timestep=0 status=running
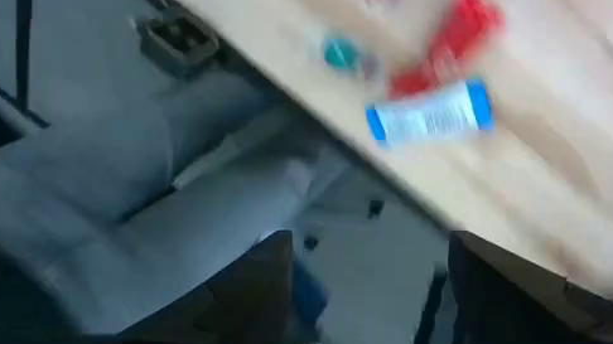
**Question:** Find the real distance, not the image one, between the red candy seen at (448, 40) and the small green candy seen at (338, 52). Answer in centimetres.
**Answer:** 8.5 centimetres

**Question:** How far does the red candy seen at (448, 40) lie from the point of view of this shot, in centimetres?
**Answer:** 28.1 centimetres

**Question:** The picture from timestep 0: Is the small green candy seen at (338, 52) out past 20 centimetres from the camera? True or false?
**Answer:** true

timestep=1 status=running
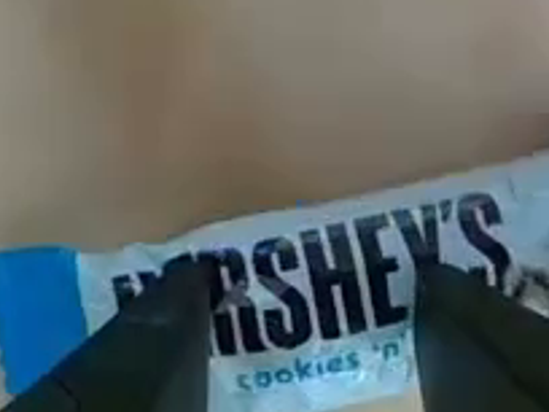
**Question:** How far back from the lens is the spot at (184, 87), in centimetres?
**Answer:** 11.2 centimetres

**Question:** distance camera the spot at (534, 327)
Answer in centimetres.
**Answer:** 8.7 centimetres

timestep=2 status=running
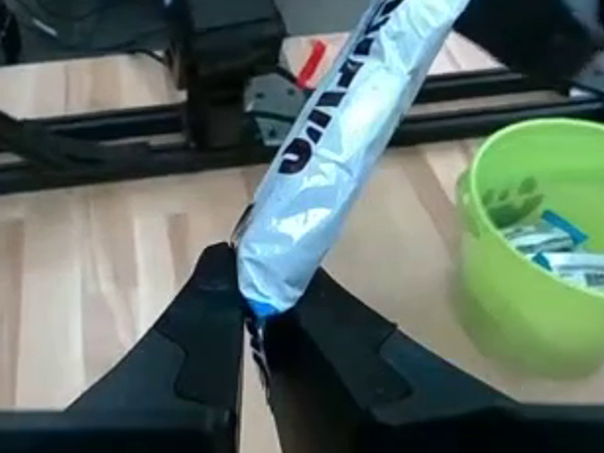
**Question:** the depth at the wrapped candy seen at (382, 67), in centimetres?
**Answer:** 9.3 centimetres

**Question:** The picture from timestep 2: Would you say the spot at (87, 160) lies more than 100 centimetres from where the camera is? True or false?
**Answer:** false

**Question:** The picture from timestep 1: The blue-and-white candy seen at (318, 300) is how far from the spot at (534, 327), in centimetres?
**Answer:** 3.1 centimetres

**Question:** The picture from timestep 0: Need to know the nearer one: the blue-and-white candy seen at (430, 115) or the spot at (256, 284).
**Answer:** the spot at (256, 284)

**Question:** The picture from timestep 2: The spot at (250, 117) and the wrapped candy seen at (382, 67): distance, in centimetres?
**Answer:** 47.3 centimetres

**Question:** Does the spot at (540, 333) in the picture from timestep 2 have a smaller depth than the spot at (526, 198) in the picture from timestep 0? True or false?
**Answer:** false

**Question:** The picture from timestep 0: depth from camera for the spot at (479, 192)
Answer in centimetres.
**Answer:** 34.1 centimetres

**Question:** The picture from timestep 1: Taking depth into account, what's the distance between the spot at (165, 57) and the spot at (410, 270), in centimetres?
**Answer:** 4.1 centimetres

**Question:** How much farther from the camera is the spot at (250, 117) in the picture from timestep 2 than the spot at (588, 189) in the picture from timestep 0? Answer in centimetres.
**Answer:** 26.0 centimetres

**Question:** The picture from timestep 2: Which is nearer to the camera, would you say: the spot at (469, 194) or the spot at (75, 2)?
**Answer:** the spot at (469, 194)

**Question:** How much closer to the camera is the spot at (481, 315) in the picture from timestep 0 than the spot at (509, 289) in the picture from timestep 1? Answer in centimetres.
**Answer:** 3.1 centimetres

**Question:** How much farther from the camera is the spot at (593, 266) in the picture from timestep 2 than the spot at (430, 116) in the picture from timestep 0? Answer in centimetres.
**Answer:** 14.2 centimetres

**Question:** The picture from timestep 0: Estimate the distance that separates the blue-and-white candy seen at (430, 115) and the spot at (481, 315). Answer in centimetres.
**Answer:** 24.9 centimetres

